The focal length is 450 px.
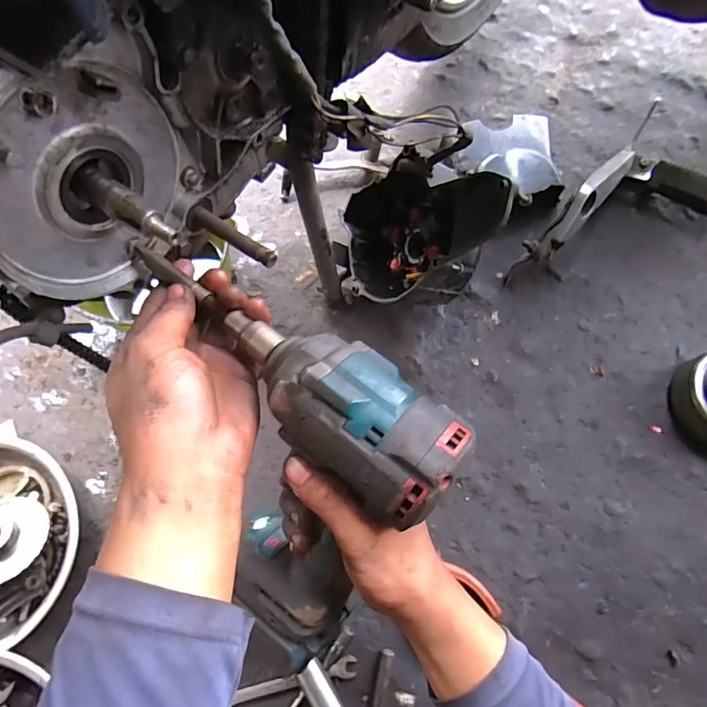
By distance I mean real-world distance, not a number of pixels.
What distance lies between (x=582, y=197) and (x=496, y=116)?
244mm

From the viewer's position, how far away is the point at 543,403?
50.6 cm

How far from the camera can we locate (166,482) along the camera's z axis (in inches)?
8.12

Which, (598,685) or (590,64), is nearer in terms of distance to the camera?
(598,685)

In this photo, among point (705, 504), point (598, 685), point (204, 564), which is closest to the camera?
point (204, 564)

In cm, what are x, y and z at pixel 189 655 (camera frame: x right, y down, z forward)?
(-7.1, 13.1, 18.6)

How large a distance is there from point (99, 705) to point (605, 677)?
18.20 inches

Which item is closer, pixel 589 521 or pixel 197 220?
pixel 197 220

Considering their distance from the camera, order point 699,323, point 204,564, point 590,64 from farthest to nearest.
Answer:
1. point 590,64
2. point 699,323
3. point 204,564

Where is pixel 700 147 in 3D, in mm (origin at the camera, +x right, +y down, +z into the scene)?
(478, -280, 624)

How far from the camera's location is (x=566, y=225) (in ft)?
1.649

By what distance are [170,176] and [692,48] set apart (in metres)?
0.823

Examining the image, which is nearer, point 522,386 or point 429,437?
point 429,437

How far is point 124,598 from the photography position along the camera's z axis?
18.6cm

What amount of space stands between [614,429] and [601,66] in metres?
0.552

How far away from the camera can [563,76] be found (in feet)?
2.255

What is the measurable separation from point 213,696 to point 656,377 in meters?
0.539

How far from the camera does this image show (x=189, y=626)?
189 mm

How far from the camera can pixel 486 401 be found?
1.682 ft

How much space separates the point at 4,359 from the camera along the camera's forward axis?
54.0 centimetres

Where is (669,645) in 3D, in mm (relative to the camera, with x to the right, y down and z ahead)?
(317, 294, 419)

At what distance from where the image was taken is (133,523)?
19.9 cm

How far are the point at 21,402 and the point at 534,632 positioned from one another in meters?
0.615
